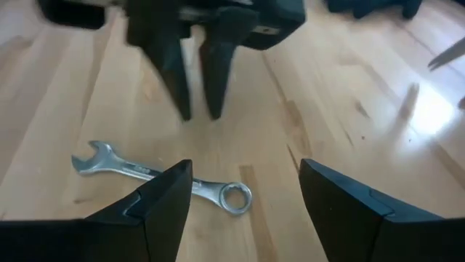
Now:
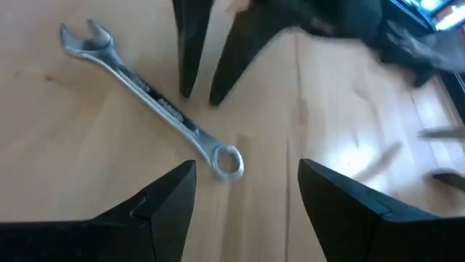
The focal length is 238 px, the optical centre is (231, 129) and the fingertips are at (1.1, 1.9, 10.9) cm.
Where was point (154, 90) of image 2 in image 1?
[153, 168]
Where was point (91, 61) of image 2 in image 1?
[101, 172]
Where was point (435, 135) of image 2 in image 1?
[445, 57]
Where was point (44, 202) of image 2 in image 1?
out of view
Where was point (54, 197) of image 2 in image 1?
out of view
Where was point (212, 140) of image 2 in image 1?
[216, 184]
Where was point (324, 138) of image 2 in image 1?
[326, 126]
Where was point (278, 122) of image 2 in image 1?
[273, 135]
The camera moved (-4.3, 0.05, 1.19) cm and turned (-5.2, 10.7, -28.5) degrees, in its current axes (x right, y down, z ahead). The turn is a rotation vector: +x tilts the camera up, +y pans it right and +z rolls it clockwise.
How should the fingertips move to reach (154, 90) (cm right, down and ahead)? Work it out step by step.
Match in image 1: (153, 168)
Lens distortion: small
With the camera's turn undone = (153, 168) rotated by (5.2, -10.7, 28.5) degrees = (97, 93)
Disparity in x = 97 − 154 = -57 px
Pixels from centre = 97 − 231 = -134 px
Depth = (focal length × move right − pixels from centre × move ahead) ÷ disparity = (238 × (-4.3) − (-134) × 1.19) ÷ (-57) = (-1023.4 − (-159.46)) ÷ (-57) = -863.94 ÷ (-57) = 15.2 cm
Right of the camera = (x − centre x) × depth ÷ focal length = (154 − 231) × 15.2 ÷ 238 = -4.9 cm
Down from the camera = (y − centre y) × depth ÷ focal length = (90 − 129) × 15.2 ÷ 238 = -2.5 cm
From the fingertips = (right, down, depth) − fingertips = (-4.9, -2.5, 15.2) − (1.1, 1.9, 10.9) = (-6.0, -4.4, 4.3) cm
Would closing now pinch that exact spot? no
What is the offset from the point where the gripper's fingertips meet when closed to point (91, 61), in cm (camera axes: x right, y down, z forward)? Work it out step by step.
Match in image 1: (101, 172)
Lens distortion: small
With the camera's turn undone = (101, 172) rotated by (5.2, -10.7, 28.5) degrees = (37, 67)
Disparity in x = 37 − 91 = -54 px
Pixels from centre = 37 − 231 = -194 px
Depth = (focal length × move right − pixels from centre × move ahead) ÷ disparity = (238 × (-4.3) − (-194) × 1.19) ÷ (-54) = (-1023.4 − (-230.86)) ÷ (-54) = -792.54 ÷ (-54) = 14.7 cm
Right of the camera = (x − centre x) × depth ÷ focal length = (91 − 231) × 14.7 ÷ 238 = -8.6 cm
Down from the camera = (y − centre y) × depth ÷ focal length = (61 − 129) × 14.7 ÷ 238 = -4.2 cm
From the fingertips = (right, down, depth) − fingertips = (-8.6, -4.2, 14.7) − (1.1, 1.9, 10.9) = (-9.7, -6.1, 3.8) cm
Would closing now pinch that exact spot? no
